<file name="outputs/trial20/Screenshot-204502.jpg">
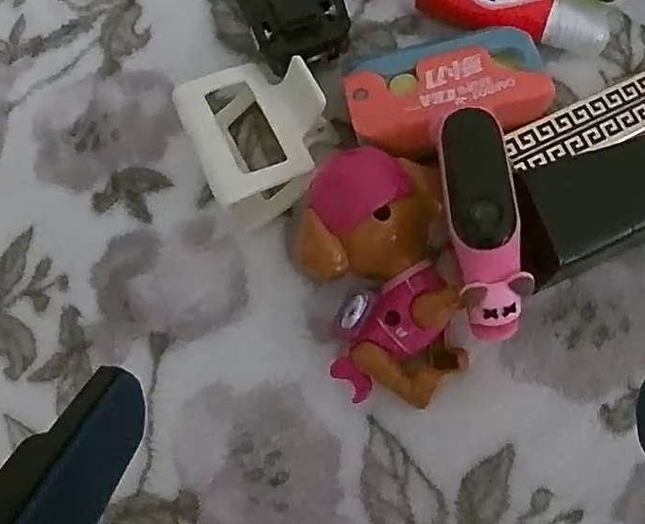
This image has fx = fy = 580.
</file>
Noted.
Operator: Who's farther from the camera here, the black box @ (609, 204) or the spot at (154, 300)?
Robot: The spot at (154, 300)
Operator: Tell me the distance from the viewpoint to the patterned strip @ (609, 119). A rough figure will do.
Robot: About 174 millimetres
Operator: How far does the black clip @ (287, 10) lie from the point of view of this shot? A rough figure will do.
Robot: About 193 millimetres
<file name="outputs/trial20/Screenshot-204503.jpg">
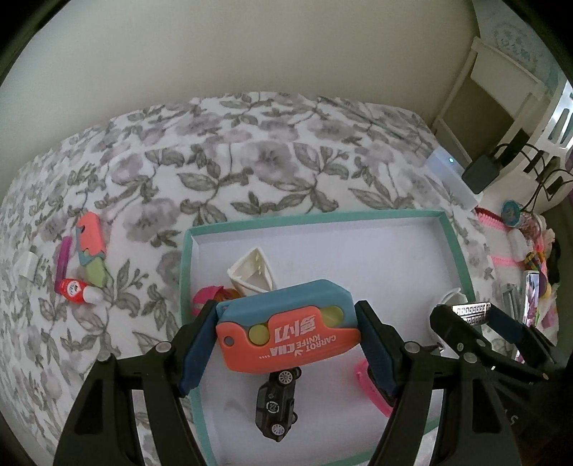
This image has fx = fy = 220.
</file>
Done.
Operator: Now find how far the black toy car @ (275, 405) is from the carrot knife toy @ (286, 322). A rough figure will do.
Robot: About 84 millimetres
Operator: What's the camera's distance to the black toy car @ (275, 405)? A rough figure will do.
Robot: About 127 millimetres
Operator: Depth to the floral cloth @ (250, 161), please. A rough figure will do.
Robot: About 257 millimetres
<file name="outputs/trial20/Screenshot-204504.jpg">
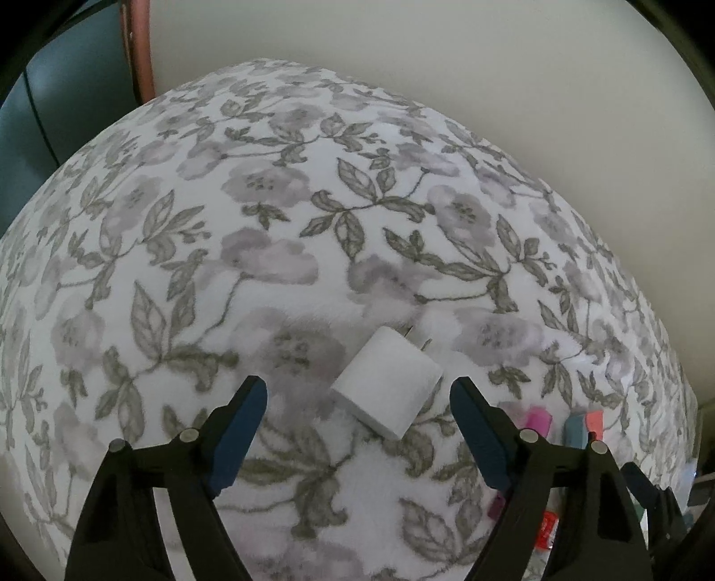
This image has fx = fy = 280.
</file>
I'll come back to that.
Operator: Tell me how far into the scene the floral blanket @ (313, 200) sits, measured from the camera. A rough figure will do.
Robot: About 195 millimetres
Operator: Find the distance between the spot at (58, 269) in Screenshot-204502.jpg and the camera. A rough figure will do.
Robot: About 220 millimetres
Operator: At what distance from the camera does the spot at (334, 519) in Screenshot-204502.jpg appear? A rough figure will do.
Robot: About 177 millimetres
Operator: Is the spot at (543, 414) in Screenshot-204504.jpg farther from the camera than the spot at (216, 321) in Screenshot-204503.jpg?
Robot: Yes
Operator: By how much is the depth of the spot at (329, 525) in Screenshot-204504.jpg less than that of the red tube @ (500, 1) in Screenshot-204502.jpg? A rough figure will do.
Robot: 78 millimetres
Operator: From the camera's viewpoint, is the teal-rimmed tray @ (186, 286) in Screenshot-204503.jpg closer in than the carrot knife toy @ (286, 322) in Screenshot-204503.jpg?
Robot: No
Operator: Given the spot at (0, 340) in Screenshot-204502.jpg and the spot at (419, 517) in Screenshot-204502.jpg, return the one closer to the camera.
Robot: The spot at (419, 517) in Screenshot-204502.jpg
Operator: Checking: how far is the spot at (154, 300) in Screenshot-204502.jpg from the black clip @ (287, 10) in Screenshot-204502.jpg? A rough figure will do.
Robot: About 115 millimetres
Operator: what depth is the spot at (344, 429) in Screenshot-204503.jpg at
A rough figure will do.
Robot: About 142 millimetres
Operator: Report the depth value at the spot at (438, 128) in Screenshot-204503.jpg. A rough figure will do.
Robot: About 407 millimetres
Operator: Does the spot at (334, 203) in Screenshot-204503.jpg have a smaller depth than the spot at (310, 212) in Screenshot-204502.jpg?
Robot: No
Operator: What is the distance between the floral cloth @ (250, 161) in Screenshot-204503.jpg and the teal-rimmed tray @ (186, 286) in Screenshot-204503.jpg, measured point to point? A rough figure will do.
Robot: About 169 millimetres
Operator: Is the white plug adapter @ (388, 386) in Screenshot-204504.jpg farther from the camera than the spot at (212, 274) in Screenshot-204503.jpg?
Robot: No
